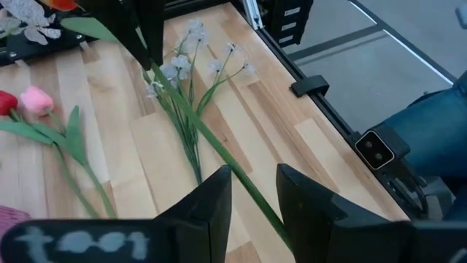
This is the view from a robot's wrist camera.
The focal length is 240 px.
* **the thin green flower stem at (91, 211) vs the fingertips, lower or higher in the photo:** Lower
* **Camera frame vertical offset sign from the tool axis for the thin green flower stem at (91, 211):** Down
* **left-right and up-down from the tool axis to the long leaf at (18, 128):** 31.7 cm to the left, then 5.0 cm down
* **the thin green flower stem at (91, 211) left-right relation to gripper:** Left
